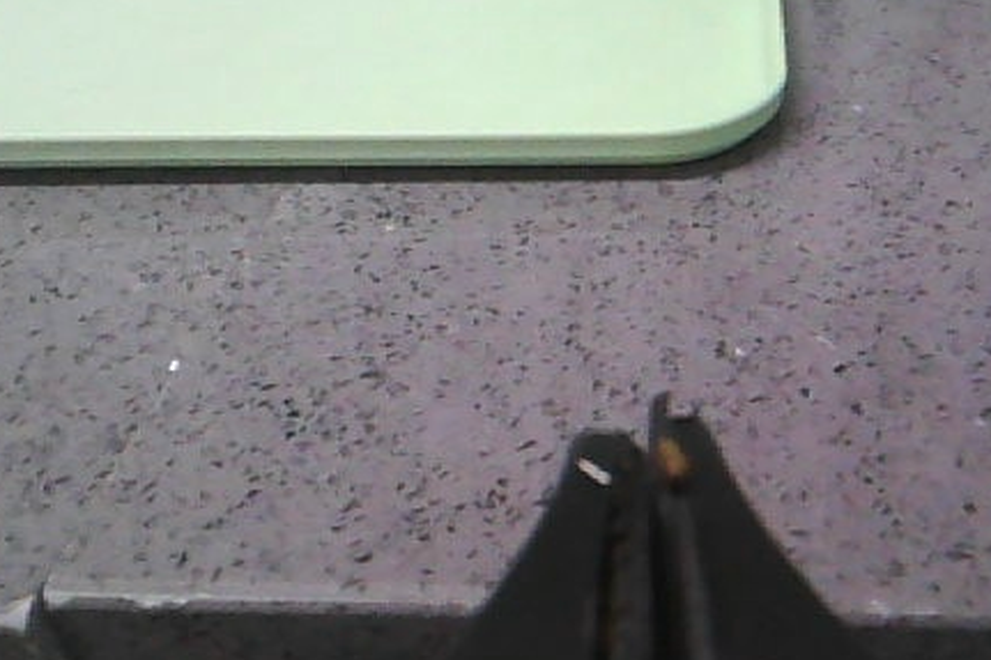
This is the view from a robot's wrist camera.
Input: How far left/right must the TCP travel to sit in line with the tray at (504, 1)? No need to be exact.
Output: It's 4cm to the left.
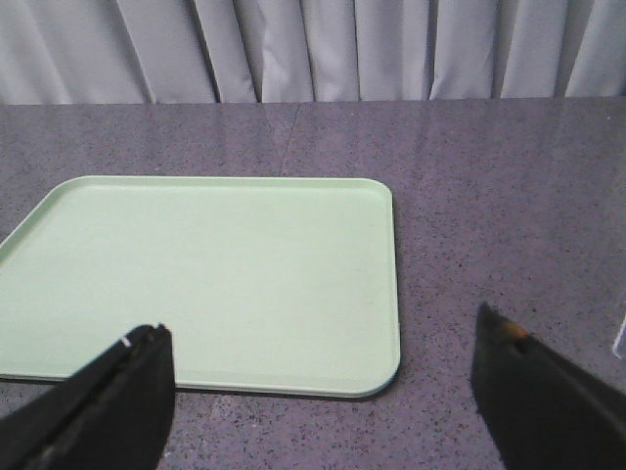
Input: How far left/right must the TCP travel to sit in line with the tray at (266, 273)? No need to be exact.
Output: It's 4cm to the left.
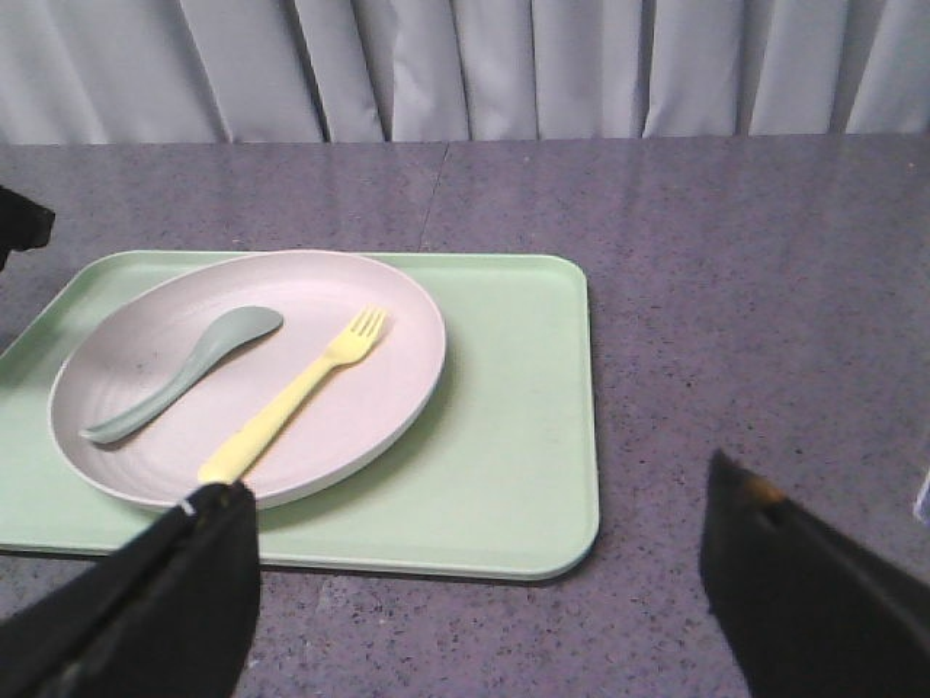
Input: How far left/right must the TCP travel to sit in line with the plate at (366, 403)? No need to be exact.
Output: It's 6cm to the left.
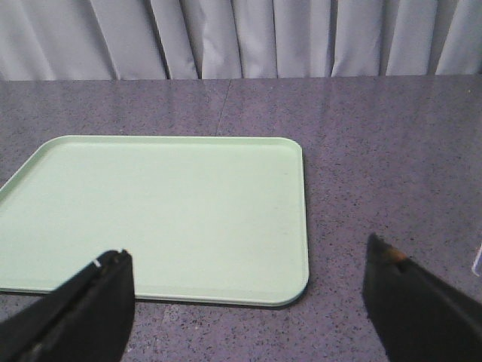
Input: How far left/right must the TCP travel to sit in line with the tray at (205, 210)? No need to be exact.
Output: It's 4cm to the left.
